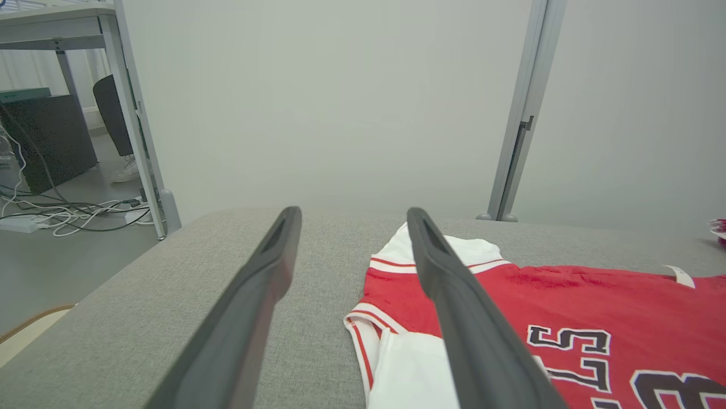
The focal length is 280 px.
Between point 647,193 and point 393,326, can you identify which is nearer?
point 393,326

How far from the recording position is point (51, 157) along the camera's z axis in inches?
60.43

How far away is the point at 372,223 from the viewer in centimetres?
45.9

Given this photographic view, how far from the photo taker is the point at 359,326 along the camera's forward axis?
0.26 meters

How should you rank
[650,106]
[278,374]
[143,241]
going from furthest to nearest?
[143,241]
[650,106]
[278,374]

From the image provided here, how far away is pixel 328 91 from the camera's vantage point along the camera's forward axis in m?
0.71

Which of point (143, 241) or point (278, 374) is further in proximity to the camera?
point (143, 241)

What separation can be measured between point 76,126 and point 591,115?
8.445 ft

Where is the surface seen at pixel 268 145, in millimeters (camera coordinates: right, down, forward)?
(-269, -145, 797)

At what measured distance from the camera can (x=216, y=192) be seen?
0.89 meters

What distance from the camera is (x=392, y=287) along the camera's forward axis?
30.0cm

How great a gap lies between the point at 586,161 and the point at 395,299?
702 millimetres

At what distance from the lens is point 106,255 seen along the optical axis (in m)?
1.00

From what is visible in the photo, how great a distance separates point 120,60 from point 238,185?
0.48 metres

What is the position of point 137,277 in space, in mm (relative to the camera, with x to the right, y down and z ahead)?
(-279, 100, 338)

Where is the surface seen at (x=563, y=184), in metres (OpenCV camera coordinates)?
(0.530, -0.031, 0.733)

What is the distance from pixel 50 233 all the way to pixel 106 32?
97.0 centimetres

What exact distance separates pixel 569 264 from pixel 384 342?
26.5 cm

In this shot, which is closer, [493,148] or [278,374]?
[278,374]

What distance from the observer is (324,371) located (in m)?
0.22

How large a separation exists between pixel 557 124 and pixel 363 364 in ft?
2.37

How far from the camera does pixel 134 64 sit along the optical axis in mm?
751

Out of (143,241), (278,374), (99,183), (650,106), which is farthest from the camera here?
(99,183)
